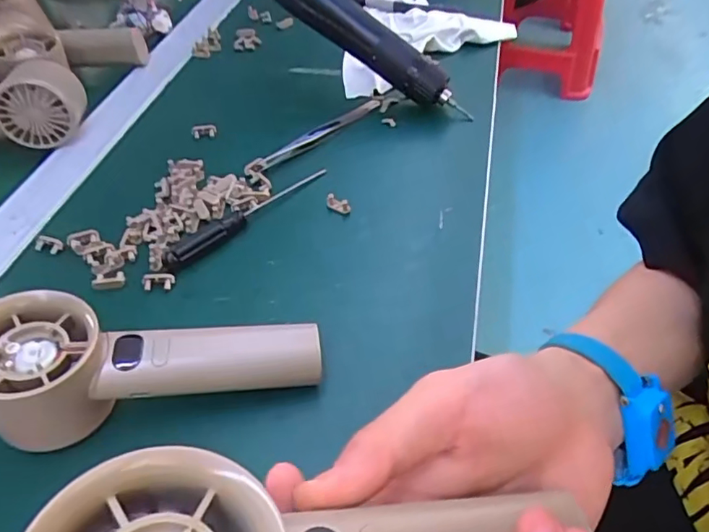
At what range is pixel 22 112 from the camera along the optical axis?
1.373 feet

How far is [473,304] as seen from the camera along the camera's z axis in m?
0.32

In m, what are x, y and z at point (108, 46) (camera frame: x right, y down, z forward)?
(-0.226, -0.202, 0.504)

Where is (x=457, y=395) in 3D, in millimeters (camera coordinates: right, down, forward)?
(35, 45, 182)

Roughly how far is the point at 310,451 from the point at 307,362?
53 mm

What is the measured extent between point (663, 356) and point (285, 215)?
9.82 inches

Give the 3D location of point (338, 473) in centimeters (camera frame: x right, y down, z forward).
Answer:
(-0.5, 6.3, 16.2)

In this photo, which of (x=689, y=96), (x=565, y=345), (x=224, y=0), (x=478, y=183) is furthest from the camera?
(x=689, y=96)

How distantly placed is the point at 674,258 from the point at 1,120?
48.3 centimetres

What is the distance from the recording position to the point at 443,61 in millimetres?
504

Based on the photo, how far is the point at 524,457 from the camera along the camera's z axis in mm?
190

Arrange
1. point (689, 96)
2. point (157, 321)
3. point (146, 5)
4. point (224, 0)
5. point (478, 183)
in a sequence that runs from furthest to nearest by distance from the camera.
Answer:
point (689, 96), point (224, 0), point (146, 5), point (478, 183), point (157, 321)

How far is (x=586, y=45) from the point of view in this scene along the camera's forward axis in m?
1.53

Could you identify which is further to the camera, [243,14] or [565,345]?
[243,14]

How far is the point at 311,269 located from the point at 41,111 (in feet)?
0.83

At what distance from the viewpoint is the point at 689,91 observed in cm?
172.2

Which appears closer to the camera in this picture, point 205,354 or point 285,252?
point 205,354

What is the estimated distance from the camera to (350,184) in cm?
40.0

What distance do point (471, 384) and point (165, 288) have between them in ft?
0.72

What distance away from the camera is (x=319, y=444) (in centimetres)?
29.4

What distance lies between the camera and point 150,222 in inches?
14.51

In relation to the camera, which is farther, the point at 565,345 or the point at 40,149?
the point at 40,149

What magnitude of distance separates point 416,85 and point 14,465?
14.31 inches
